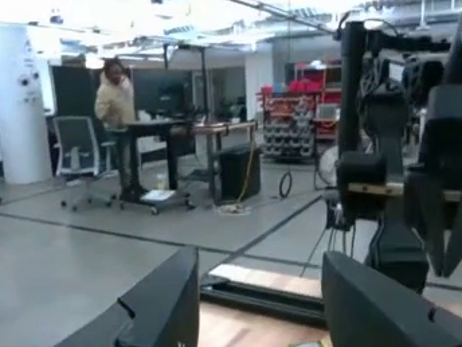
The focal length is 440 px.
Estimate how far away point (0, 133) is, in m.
5.907
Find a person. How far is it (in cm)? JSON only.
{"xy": [116, 100], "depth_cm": 460.5}
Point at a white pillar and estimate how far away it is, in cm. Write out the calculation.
Position in the image: (14, 100)
Opposite edges: (5, 23), (27, 183)
Size in pixels = √((27 - 5)² + (183 - 23)²) = 162 px
True size ≈ 212.9 cm
Depth = focal length · true size / size in pixels = 440 · 212.9 / 162 = 578.2 cm
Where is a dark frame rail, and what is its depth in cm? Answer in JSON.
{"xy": [265, 292], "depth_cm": 83.6}
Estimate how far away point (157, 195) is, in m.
4.844
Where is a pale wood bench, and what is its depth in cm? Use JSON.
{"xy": [237, 330], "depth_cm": 73.4}
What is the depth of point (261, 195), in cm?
517.9
